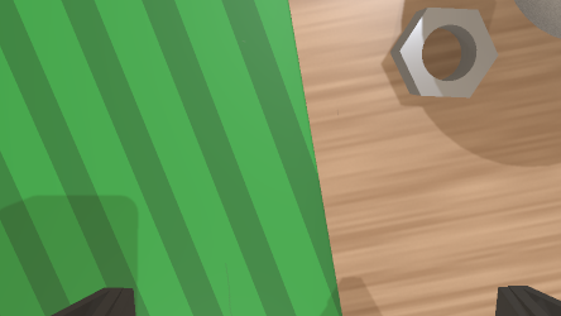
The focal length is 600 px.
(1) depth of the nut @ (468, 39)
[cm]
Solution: Estimated at 18.2 cm.
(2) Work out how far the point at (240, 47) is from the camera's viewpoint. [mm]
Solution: It's about 190 mm away.
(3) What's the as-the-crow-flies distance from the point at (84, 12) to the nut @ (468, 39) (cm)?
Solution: About 11.8 cm apart.
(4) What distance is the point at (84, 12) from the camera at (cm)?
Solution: Close to 18.6 cm.
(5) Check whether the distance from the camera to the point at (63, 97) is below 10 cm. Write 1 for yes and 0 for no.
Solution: 0
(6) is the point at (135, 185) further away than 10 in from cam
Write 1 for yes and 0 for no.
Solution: 0
